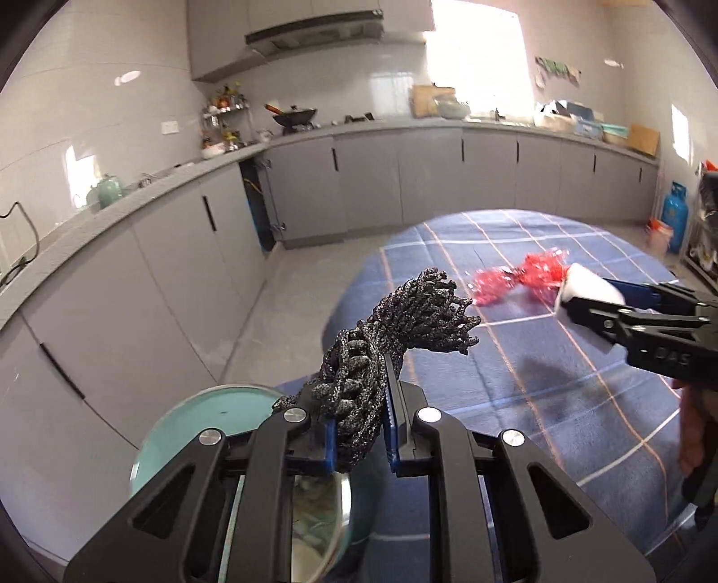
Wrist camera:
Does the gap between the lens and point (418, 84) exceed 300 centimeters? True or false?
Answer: False.
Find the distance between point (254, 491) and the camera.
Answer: About 5 centimeters.
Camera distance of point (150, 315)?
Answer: About 59 centimeters.
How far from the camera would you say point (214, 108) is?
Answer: About 154 centimeters.
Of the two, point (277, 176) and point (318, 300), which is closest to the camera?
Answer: Point (318, 300).
